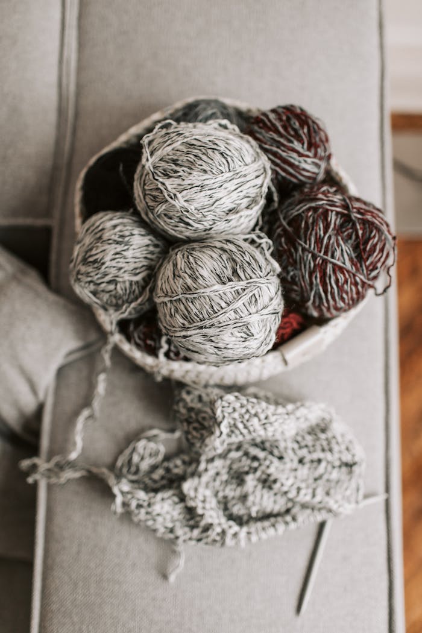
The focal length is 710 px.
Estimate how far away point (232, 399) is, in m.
0.593
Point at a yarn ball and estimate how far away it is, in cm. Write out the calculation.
Location: (201, 180)
Edges: (135, 178), (269, 181)
Apparent size = sqrt((269 - 135)^2 + (181 - 178)^2) = 134 px
True size ≈ 10.0 cm
Distance = focal length * true size / apparent size = 710 * 10.0 / 134 = 53.0 cm
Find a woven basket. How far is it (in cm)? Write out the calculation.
Location: (242, 368)
Edges: (123, 135), (267, 375)
Apparent size = sqrt((267 - 123)^2 + (375 - 135)^2) = 280 px
True size ≈ 23.0 cm
Distance = focal length * true size / apparent size = 710 * 23.0 / 280 = 58.3 cm
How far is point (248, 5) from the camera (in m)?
0.691
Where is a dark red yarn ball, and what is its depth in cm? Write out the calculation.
Location: (331, 250)
Edges: (316, 185), (345, 311)
Apparent size = sqrt((345 - 316)^2 + (311 - 185)^2) = 129 px
True size ≈ 10.0 cm
Distance = focal length * true size / apparent size = 710 * 10.0 / 129 = 55.0 cm
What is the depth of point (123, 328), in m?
0.608
